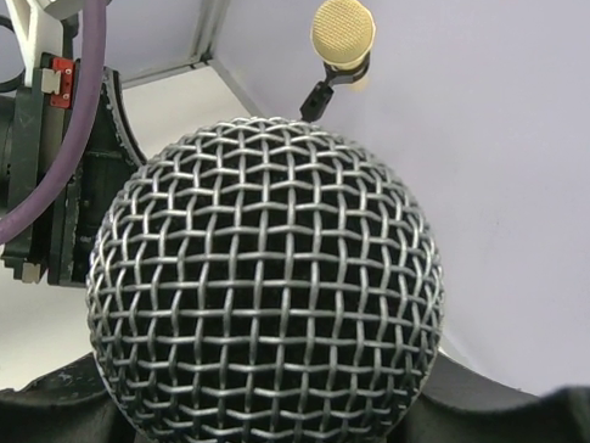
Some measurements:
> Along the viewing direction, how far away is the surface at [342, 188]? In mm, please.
~72 millimeters
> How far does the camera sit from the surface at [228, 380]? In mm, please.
~66 millimeters
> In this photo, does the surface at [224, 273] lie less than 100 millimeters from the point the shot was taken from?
yes
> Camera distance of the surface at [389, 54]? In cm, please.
~61.2 centimeters
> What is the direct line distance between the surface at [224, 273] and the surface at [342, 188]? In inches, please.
~0.9 inches
